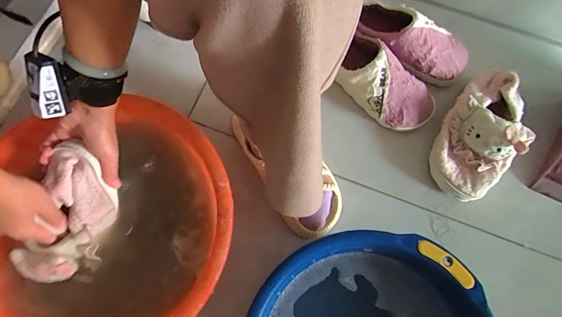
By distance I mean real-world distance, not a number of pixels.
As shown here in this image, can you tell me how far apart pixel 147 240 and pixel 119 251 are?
4.4cm

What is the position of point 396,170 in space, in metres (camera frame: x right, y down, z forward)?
(0.218, 0.022, 0.610)

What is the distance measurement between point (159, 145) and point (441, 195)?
49.5 centimetres

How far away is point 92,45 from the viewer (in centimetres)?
34.4

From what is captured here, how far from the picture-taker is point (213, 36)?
0.708 feet

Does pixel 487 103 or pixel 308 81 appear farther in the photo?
pixel 487 103

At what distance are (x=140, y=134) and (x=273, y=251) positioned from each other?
387 mm

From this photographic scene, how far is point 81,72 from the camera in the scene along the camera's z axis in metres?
0.37

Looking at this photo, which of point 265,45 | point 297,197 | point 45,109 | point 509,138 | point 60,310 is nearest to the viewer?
point 265,45

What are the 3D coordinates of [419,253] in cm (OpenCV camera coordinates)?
(18.9, 13.0, 44.1)

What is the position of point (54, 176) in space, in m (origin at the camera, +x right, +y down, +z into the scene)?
(-0.312, 0.024, 0.442)

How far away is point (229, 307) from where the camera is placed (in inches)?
29.19

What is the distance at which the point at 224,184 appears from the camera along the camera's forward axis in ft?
1.49

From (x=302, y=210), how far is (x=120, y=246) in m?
0.30

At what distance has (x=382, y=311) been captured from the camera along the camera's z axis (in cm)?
46.4

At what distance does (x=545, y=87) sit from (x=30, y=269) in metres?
1.00

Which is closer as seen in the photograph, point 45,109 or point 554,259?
point 45,109

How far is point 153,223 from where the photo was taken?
0.49 m

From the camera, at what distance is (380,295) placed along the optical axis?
1.529ft

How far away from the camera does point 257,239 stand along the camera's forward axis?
0.75 meters

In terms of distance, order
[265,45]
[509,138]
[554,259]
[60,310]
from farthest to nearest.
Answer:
[554,259] > [509,138] > [60,310] > [265,45]

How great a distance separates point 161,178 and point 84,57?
20.9cm

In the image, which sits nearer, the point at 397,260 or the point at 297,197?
the point at 297,197
